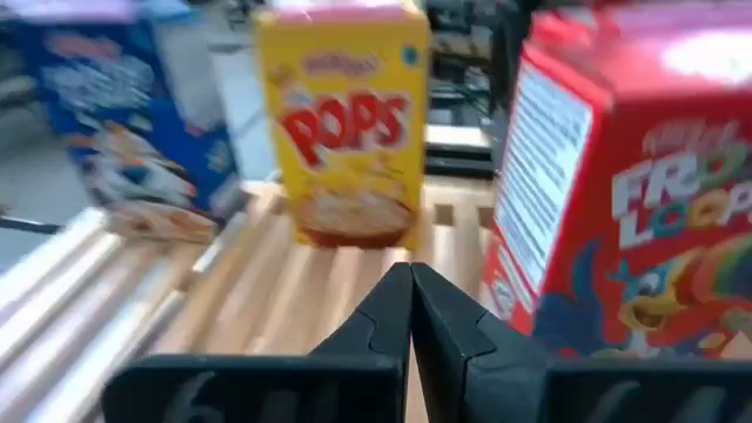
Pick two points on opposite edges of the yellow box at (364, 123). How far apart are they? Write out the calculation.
Physical size ≈ 7.1 cm
Edges: (273, 123), (424, 123)
Apparent size = 424 - 273 = 151 px
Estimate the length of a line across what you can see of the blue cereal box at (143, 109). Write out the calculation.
Physical size ≈ 8.4 cm
Edges: (58, 135), (217, 88)
Apparent size = √((217 - 58)² + (135 - 88)²) = 166 px
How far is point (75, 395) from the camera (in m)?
0.154
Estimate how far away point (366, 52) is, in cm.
15.7
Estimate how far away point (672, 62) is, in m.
0.095
